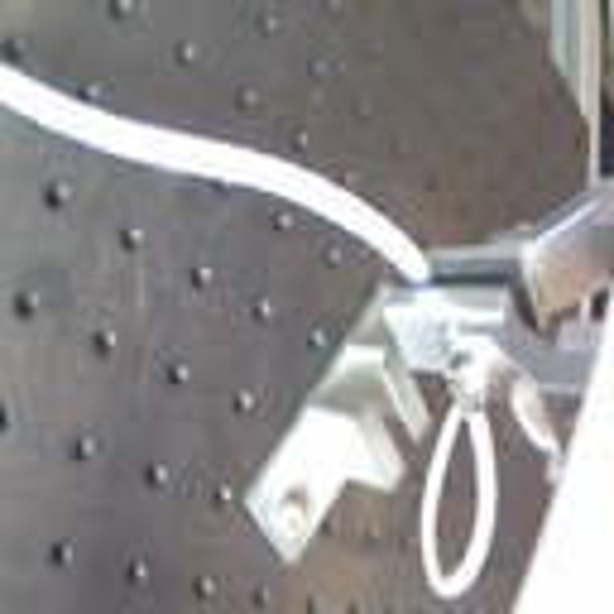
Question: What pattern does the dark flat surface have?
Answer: It has a regular grid of small round holes.

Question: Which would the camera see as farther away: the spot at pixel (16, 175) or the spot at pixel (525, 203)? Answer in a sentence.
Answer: Comparing the spot at pixel (16, 175) with the spot at pixel (525, 203), the object at greater depth is the spot at pixel (525, 203).

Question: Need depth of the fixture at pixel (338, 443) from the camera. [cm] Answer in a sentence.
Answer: The camera sees the fixture at pixel (338, 443) at a depth of 18.3 centimeters.

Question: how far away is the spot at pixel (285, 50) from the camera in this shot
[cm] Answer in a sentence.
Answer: Along the camera's viewing axis, the spot at pixel (285, 50) is 18.2 centimeters out.

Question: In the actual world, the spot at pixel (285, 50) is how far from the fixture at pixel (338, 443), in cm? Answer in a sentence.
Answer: The distance separating the spot at pixel (285, 50) and the fixture at pixel (338, 443) is roughly 11.1 centimeters.

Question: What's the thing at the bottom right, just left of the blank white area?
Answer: It's a thin white loop hanging from a metal part.

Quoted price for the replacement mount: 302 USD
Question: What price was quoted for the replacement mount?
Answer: 302 USD

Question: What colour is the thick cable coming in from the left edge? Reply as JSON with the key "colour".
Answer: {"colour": "white"}

